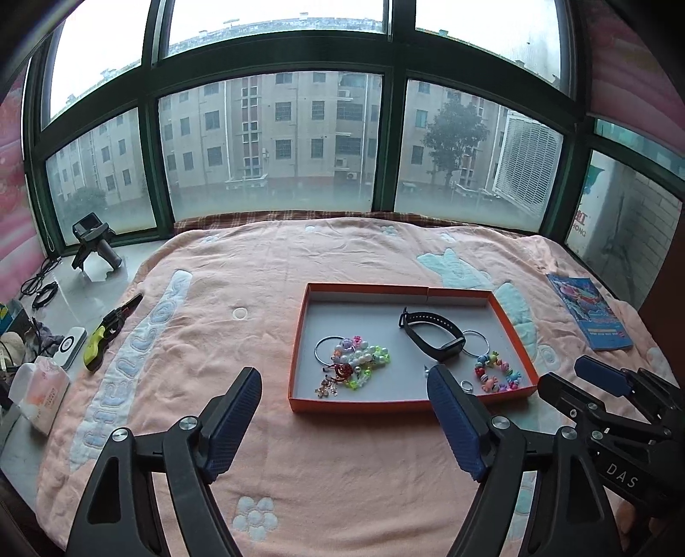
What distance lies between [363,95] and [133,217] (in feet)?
2.391

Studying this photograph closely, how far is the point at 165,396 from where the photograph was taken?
24.7 cm

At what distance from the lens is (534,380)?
10.16 inches

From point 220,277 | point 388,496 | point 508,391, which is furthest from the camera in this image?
point 220,277

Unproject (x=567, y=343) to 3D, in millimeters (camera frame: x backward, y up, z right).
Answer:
(-327, -79, 386)

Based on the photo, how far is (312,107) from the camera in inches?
19.13

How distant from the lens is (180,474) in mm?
48

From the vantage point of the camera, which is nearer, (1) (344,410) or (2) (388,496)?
(2) (388,496)

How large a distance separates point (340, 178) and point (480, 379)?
0.542 m

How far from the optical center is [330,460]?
215 mm

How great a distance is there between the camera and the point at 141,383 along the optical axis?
0.832 ft

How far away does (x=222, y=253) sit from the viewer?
1.639 ft

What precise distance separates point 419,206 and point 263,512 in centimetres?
71.6

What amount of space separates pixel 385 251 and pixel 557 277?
0.434 m

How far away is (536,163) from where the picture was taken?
56.9 cm

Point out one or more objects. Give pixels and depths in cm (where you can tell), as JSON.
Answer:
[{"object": "wire hoop", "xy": [316, 347]}, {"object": "small silver ring", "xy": [468, 387]}, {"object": "tissue pack", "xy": [41, 392]}, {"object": "orange-rimmed tray", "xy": [411, 289], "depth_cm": 38.9}, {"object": "blue book", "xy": [591, 315]}, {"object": "black smart band", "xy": [433, 336]}]

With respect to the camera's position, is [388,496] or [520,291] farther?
[520,291]

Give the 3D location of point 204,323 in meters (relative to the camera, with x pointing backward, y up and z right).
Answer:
(-0.346, -0.038, -0.203)
